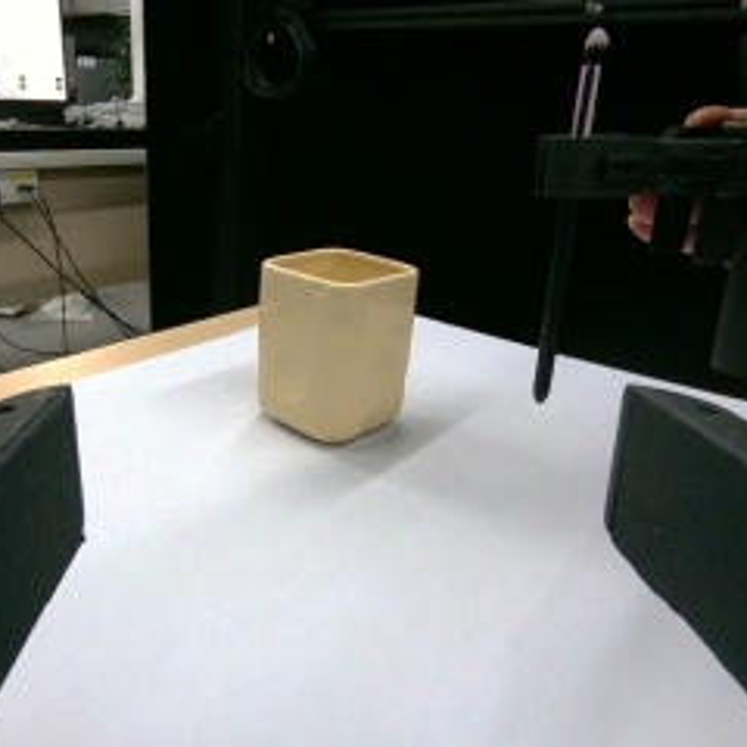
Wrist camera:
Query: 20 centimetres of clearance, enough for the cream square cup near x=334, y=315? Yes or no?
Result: Yes
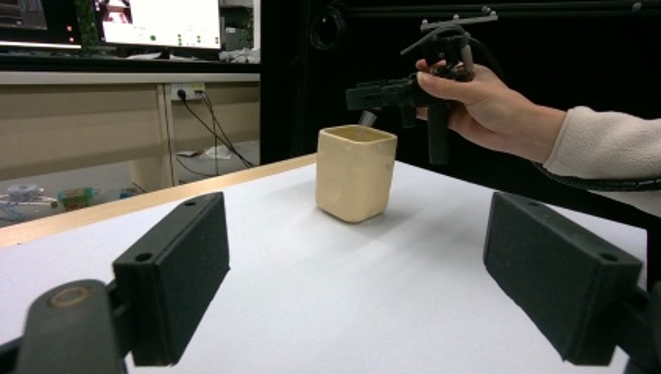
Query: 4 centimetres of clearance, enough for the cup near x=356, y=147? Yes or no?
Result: No
